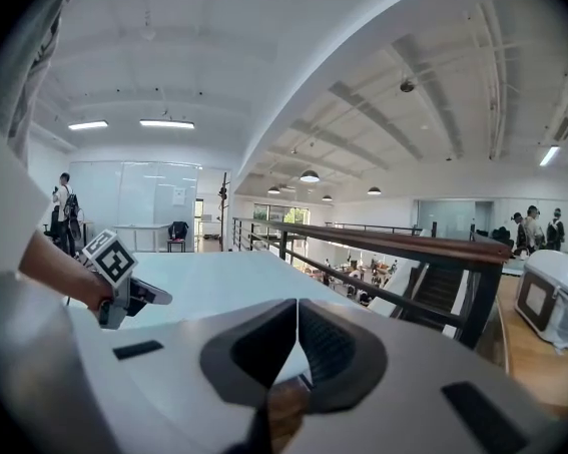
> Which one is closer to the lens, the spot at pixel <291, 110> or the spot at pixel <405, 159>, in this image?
That's the spot at pixel <291, 110>.
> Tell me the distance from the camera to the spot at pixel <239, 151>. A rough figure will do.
416 centimeters, roughly.
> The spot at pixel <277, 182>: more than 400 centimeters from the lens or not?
yes
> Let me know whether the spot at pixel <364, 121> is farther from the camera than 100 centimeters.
yes
